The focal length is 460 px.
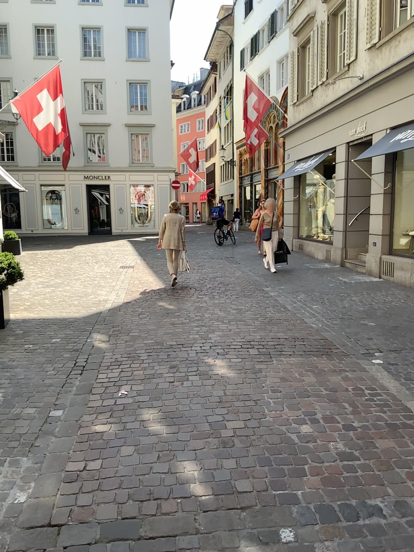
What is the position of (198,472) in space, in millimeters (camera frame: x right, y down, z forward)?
(-55, 1151, 2678)

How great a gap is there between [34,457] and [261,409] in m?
1.60

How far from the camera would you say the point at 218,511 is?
2346mm

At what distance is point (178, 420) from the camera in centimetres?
331

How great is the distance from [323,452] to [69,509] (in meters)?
1.53

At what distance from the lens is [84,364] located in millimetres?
4496

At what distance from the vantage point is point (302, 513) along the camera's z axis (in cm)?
231

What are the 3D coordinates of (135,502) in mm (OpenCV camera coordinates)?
(-381, 1205, 2432)

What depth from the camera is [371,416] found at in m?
3.38

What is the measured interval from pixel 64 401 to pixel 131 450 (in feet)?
3.32

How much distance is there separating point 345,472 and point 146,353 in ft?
8.44

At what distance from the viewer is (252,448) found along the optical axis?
9.57ft

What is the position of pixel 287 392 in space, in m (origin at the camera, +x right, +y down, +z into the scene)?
(0.65, 0.97, 3.78)

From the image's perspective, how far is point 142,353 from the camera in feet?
15.7

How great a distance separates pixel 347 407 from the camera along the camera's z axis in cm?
352

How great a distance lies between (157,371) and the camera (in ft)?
14.1
